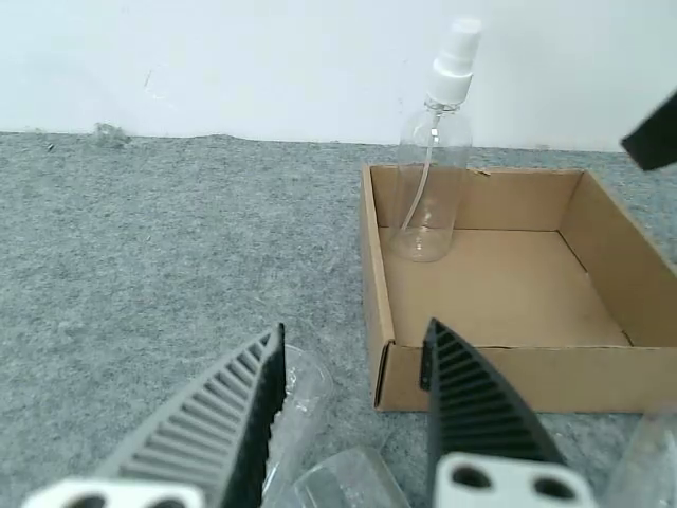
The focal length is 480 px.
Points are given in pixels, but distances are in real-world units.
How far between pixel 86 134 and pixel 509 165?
0.40 metres

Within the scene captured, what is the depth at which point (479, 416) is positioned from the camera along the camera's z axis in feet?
0.30

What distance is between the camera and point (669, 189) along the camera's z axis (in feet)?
1.39

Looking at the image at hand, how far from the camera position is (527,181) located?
1.098 ft

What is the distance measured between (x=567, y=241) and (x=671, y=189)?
0.16m

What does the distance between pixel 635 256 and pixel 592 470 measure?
123 mm

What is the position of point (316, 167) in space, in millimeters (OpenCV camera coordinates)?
(-20, -80, 428)

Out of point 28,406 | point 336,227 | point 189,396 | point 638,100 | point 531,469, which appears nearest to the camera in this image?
point 531,469

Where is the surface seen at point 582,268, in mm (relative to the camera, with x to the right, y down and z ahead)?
(167, 8, 329)

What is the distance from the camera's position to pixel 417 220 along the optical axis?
31.5 centimetres

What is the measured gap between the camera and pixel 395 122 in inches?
18.08

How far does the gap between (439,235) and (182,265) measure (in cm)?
17.3

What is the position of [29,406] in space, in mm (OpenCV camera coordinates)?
(-153, 74, 237)

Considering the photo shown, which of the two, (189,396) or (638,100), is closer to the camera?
(189,396)

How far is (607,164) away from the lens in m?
0.45

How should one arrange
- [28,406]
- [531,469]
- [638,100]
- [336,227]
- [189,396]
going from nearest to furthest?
[531,469]
[189,396]
[28,406]
[336,227]
[638,100]

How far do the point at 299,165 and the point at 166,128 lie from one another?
14.0 centimetres

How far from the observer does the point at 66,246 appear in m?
0.33

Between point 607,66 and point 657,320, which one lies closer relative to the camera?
point 657,320

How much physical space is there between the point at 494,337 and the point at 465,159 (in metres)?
0.11

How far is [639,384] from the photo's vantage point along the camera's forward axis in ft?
0.74

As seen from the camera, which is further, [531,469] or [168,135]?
[168,135]

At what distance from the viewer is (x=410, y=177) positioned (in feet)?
0.97
